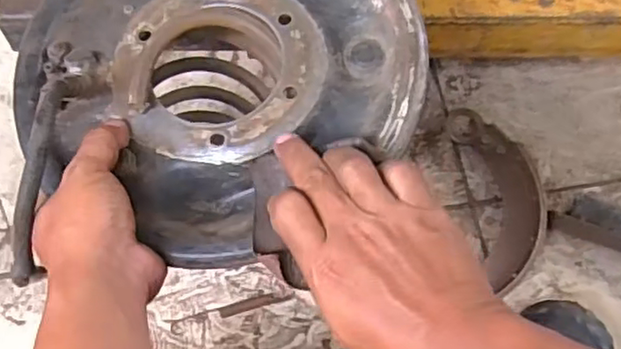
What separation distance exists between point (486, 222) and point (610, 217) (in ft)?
0.403

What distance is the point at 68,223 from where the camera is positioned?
343 millimetres

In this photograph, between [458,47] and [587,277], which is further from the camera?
[587,277]

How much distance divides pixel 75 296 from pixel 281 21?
23.0 cm

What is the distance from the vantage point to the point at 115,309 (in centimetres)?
31.7

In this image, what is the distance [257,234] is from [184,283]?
0.325m

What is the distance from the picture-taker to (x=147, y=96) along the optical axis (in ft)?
1.348

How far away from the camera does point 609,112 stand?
0.789 m

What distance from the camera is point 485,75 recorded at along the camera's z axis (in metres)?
0.794

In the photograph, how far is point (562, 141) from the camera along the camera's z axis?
774mm

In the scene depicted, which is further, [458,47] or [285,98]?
[458,47]

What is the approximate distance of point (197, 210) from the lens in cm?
40.9

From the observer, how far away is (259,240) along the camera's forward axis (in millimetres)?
375

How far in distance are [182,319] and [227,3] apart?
13.95 inches

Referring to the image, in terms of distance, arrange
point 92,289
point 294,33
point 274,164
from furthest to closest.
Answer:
point 294,33 → point 274,164 → point 92,289

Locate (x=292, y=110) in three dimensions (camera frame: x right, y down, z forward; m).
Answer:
(-0.012, -0.041, 0.416)

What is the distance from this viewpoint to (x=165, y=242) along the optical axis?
382 millimetres

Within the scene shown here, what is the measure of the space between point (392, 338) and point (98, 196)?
0.175 metres

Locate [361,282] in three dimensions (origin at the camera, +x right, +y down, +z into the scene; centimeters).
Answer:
(2.5, 5.4, 32.7)

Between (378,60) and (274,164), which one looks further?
(378,60)

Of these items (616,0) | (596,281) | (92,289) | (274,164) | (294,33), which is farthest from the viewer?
(596,281)

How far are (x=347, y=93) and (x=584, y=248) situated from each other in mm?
434

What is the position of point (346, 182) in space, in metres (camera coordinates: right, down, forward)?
(0.018, 0.004, 0.343)
